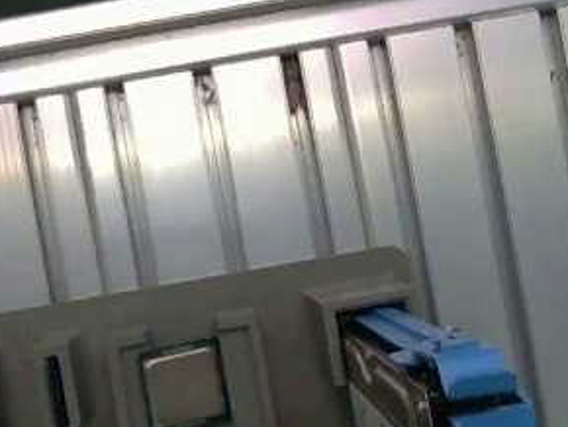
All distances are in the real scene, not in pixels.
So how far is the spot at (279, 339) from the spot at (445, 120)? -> 12.4 centimeters
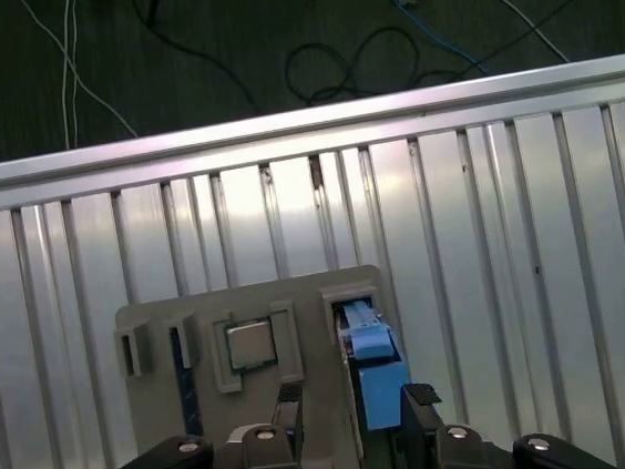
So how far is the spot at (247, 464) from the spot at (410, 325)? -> 26.4 centimeters
